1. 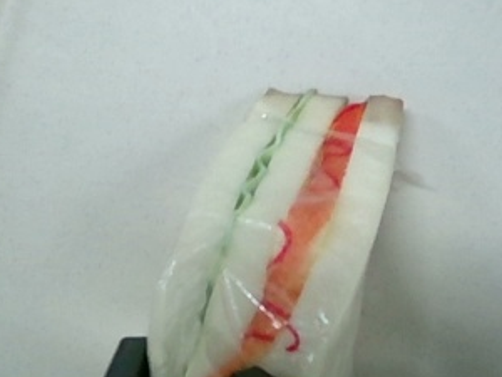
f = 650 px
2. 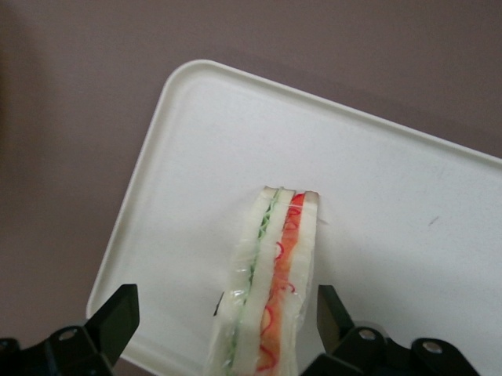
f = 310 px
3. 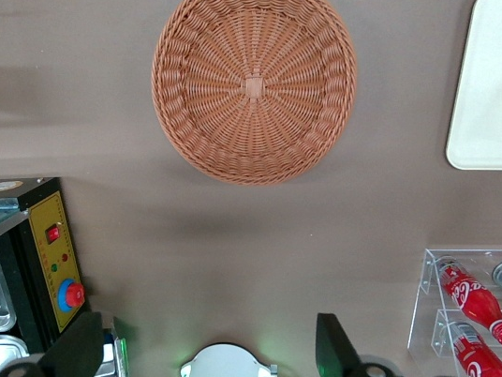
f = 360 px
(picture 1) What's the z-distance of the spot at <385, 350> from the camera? roughly 8.5 in
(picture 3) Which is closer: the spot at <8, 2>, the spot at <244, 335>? the spot at <8, 2>
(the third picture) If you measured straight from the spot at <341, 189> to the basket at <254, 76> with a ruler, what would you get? roughly 9.2 in
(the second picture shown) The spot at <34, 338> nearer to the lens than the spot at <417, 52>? no
